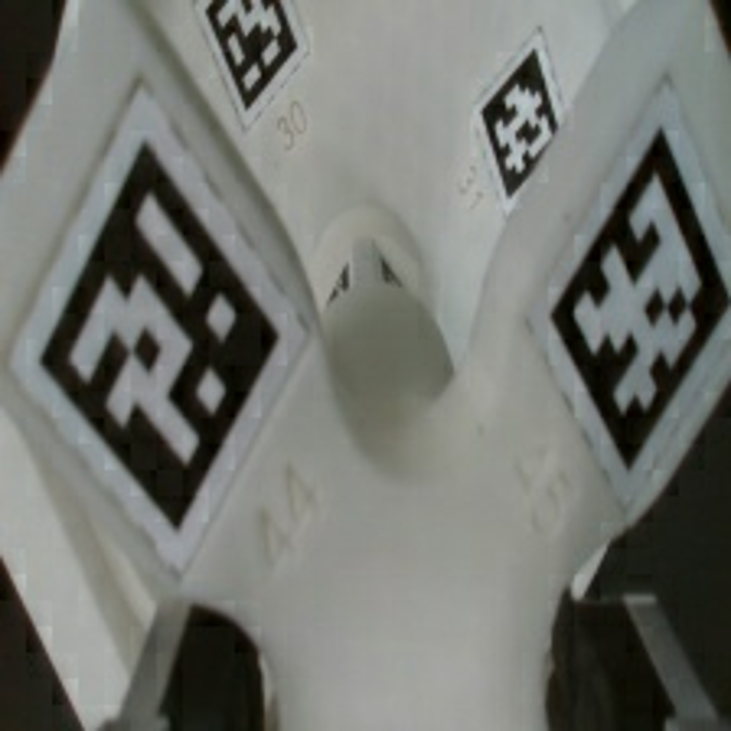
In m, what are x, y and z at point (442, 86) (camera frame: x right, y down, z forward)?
(0.024, -0.051, 0.170)

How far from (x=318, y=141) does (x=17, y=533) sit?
0.118 metres

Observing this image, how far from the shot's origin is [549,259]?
0.204 ft

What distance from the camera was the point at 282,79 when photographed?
166mm

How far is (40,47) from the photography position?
0.531 feet

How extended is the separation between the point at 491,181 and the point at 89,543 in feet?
0.505

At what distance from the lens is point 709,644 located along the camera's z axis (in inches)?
8.95

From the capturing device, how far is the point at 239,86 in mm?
165

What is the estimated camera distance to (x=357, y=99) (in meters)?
0.169

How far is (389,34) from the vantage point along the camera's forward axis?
0.166m

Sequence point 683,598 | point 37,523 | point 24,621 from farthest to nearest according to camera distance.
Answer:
point 683,598, point 24,621, point 37,523

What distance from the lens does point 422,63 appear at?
168 mm

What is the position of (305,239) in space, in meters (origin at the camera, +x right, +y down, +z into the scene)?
(-0.023, -0.023, 0.176)

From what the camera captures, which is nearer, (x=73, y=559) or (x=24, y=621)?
(x=73, y=559)

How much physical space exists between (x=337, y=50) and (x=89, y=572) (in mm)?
128

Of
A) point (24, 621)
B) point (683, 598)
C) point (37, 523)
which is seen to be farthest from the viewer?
point (683, 598)

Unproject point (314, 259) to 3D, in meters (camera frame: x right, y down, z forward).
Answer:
(-0.019, -0.019, 0.176)

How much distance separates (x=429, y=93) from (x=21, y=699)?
0.206 metres

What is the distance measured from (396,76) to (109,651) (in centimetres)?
14.5

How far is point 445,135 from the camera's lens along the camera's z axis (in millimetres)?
174

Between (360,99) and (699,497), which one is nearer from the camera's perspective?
(360,99)

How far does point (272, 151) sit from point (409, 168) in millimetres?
46
